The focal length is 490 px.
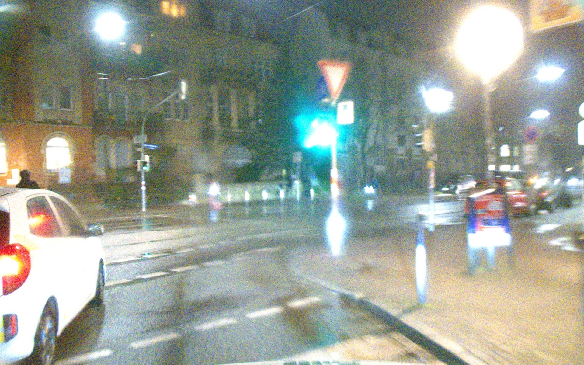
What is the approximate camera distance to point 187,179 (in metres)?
33.6

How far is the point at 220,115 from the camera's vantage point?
40325 mm

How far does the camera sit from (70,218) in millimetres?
5285

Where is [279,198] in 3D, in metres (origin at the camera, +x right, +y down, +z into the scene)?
(-1.36, 1.46, 39.30)

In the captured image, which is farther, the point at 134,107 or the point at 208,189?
the point at 134,107

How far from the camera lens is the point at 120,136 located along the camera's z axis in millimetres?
36057

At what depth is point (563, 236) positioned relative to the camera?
36.6 feet

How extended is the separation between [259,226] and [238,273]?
920cm

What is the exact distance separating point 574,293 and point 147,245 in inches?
372

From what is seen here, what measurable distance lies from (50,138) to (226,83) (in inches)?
561

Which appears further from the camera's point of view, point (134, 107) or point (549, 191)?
point (134, 107)

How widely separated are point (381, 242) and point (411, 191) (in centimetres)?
4278

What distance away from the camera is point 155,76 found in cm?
3617

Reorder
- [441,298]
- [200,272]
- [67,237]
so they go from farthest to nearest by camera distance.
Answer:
1. [200,272]
2. [441,298]
3. [67,237]

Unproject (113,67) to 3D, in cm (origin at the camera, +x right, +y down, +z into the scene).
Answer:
(-1251, -728, 3358)

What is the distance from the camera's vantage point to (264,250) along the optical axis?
11083 millimetres

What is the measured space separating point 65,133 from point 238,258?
2726cm

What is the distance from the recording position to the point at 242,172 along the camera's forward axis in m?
40.7

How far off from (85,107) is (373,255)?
29680mm

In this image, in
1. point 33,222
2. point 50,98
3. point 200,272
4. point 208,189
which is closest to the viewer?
point 33,222

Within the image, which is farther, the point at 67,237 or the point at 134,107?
the point at 134,107

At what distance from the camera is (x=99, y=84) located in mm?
34979

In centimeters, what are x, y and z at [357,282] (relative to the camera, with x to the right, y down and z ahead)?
(90, 147, 736)
